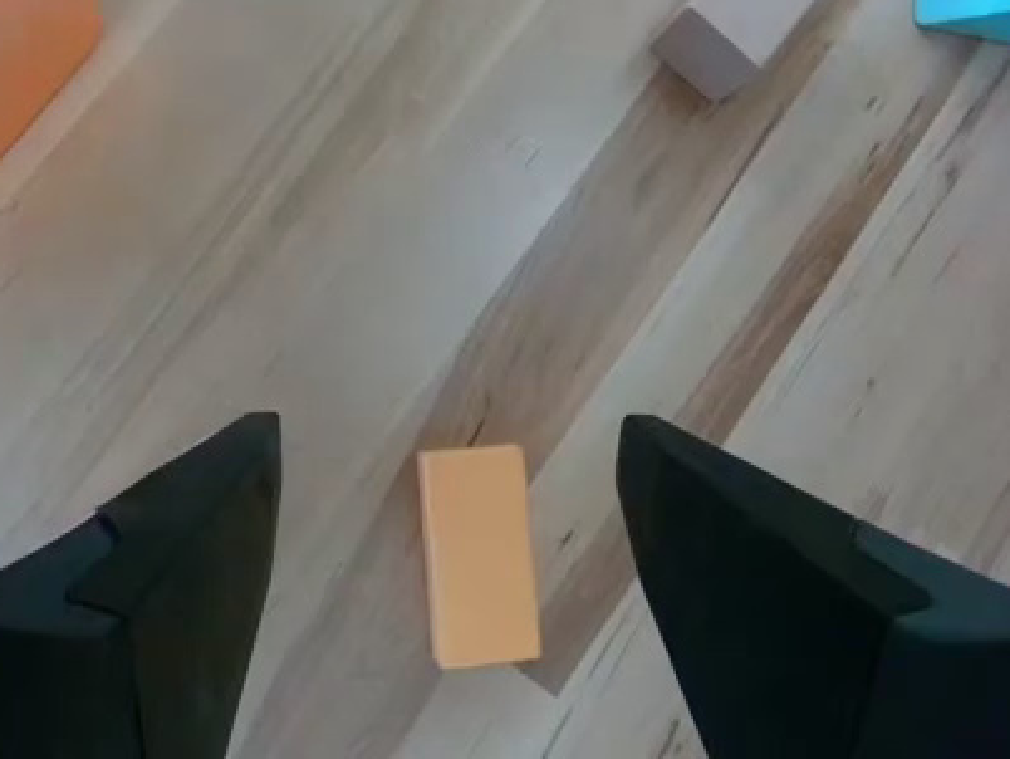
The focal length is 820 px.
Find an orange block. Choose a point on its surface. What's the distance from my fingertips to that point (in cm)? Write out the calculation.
Where the fingertips would meet: at (466, 457), depth ≈ 11.0 cm
Orange block: at (478, 554), depth ≈ 23.2 cm
Ahead = object depth - fingertip depth = 23.2 - 11.0 = 12.2 cm
Right of the fingertips ≈ 1.5 cm
Down from the fingertips ≈ 4.9 cm
Total distance = √(ahead² + right² + down²) = √(12.2² + 1.5² + 4.9²) = 13.2 cm
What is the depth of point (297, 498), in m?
0.24
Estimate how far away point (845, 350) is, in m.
0.27
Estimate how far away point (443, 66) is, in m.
0.26
